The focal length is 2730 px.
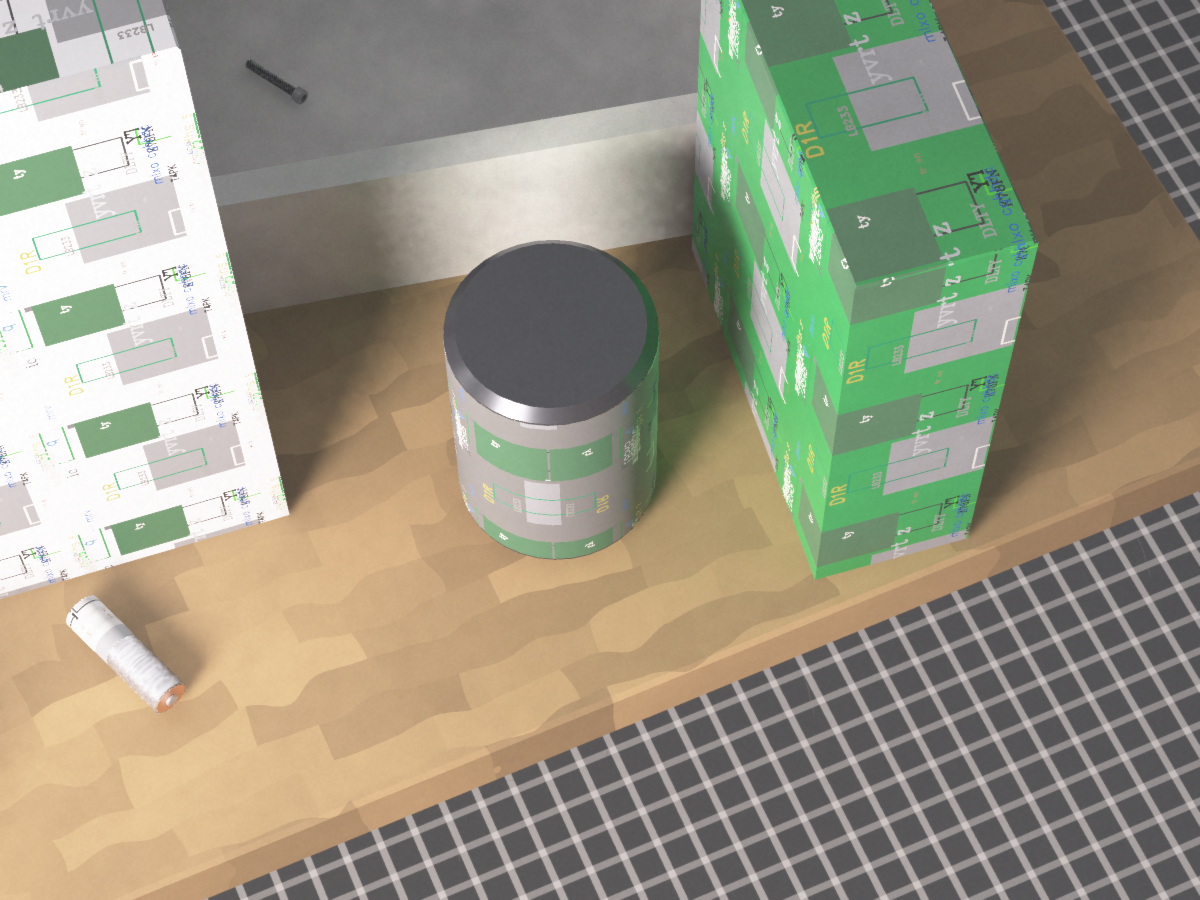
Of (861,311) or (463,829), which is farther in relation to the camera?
(463,829)

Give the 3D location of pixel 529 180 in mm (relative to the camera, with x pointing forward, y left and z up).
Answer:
(1027, 26, 101)

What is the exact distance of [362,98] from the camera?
43.77 inches

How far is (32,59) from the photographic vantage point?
0.770 m

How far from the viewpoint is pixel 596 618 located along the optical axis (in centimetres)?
100.2

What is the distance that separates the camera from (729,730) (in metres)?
2.003

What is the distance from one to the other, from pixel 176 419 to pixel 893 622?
1171mm

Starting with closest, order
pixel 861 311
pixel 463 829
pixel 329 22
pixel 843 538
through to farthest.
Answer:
pixel 861 311
pixel 843 538
pixel 329 22
pixel 463 829

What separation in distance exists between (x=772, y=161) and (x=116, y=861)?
33.4 cm

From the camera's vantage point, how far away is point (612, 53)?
1122 mm

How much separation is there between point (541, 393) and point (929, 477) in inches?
5.68

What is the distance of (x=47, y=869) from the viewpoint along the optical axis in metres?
0.957

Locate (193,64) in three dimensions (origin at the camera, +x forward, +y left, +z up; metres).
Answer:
(1.121, 0.167, 0.158)

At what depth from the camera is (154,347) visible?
35.33 inches

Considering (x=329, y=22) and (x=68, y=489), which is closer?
(x=68, y=489)

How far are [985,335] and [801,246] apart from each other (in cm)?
6.6

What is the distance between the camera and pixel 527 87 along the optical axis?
1114 mm
